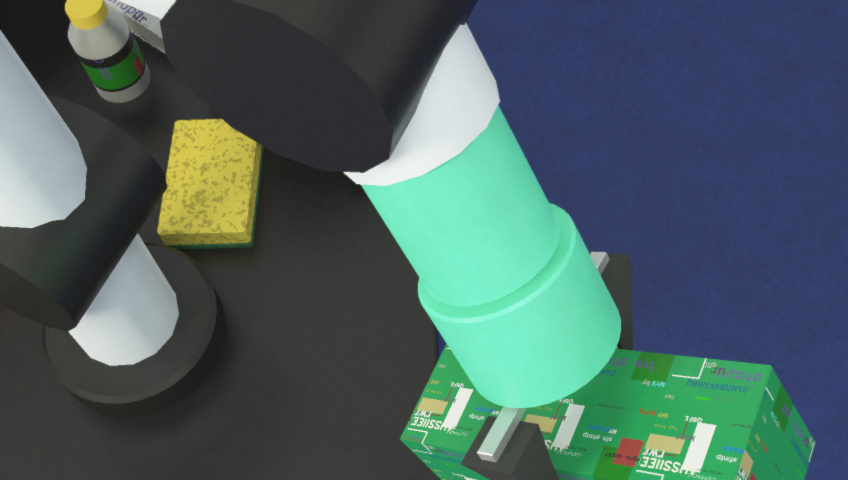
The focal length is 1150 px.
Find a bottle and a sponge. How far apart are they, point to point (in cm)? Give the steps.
Bottle: pixel (107, 50), depth ≈ 91.6 cm
Sponge: pixel (210, 187), depth ≈ 88.7 cm
Offset in the image plane ≈ 14.1 cm
Depth offset = 91.6 − 88.7 = 2.9 cm
Straight-line distance = √(offset in the image plane² + depth offset²) = √(14.1² + 2.9²) = 14.4 cm
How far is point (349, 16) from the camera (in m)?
0.393
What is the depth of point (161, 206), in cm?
88.5
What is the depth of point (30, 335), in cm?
86.8
